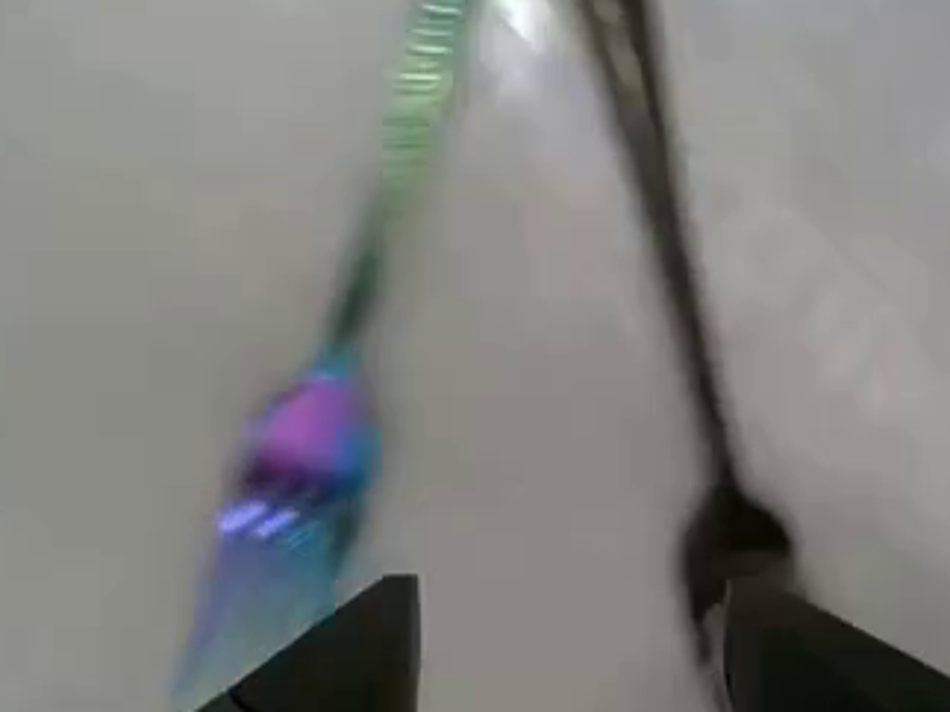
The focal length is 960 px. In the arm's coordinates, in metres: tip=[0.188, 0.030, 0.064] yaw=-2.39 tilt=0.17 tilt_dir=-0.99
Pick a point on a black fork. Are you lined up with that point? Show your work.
Black fork: at (663, 272)
Where the gripper would land: (531, 477)
Offset right in the image ≈ 0.024 m
Offset up in the image ≈ 0.039 m
Image right, in the arm's axes = (cos(yaw), sin(yaw)) = (cos(-2.39), sin(-2.39)) = (-0.731, -0.683)
Image up, in the arm's axes = (-sin(yaw), cos(yaw)) = (0.683, -0.731)
Move = offset right × image right + offset up × image up = 0.024 × (-0.731, -0.683) + 0.039 × (0.683, -0.731) = (0.009, -0.045) m
Target = tip + move = (0.188, 0.030) + (0.009, -0.045) = (0.197, -0.015) m
Length of the move = √(0.009² + (-0.045)²) = 0.046 m
Lined up (within 0.02 m)? 0.046 ≥ 0.02, so no
